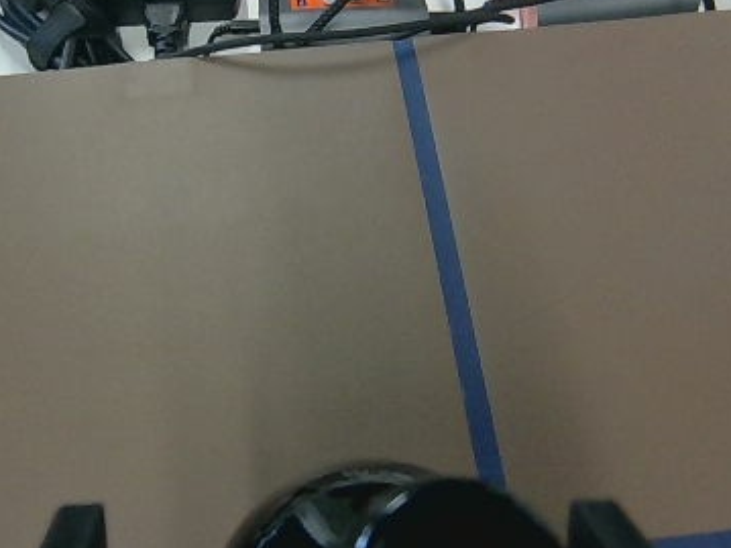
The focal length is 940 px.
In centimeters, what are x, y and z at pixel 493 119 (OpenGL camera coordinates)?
(5.9, 7.1, -43.8)

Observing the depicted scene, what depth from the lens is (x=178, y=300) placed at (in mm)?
391

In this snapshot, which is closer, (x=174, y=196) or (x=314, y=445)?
(x=314, y=445)

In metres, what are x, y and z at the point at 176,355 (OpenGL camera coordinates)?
(-0.077, -0.033, -0.382)

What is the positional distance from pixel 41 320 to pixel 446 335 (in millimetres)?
168

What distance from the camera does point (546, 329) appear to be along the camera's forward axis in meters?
0.400

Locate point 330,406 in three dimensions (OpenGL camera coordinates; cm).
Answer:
(-1.4, -5.2, -37.9)

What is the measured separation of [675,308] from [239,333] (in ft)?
0.592

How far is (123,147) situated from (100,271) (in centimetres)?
6.2

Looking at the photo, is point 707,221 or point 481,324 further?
point 707,221

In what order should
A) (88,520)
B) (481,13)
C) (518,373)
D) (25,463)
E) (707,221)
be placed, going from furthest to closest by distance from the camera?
(481,13) → (707,221) → (518,373) → (25,463) → (88,520)

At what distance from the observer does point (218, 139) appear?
42.3 centimetres

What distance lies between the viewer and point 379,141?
0.429m

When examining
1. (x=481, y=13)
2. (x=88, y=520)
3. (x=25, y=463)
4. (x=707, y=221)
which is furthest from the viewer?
(x=481, y=13)

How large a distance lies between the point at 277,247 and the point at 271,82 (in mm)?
85

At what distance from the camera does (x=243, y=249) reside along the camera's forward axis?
403mm

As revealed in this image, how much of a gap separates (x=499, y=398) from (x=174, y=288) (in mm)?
140

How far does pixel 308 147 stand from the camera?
0.425 m

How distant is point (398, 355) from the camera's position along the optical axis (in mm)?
390

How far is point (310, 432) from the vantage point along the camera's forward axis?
375 mm

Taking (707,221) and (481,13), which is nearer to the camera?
(707,221)

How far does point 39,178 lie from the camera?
408 millimetres

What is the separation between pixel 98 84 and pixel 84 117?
0.061 feet
